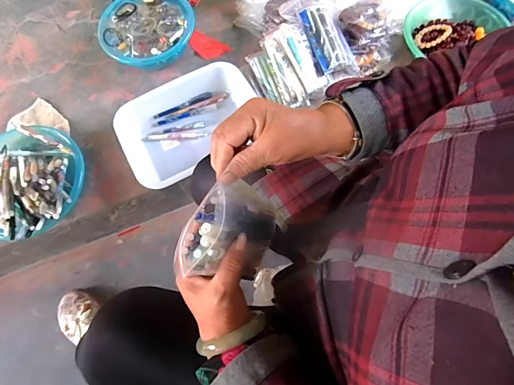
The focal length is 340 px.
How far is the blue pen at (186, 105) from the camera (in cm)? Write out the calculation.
Opposite edges: (154, 119), (212, 93)
True size across the line of sight ≈ 14.5 cm
Apparent size = sqrt((212 - 154)^2 + (119 - 93)^2) = 64 px
Distance from the camera = focal length * true size / apparent size = 340 * 14.5 / 64 = 77.0 cm
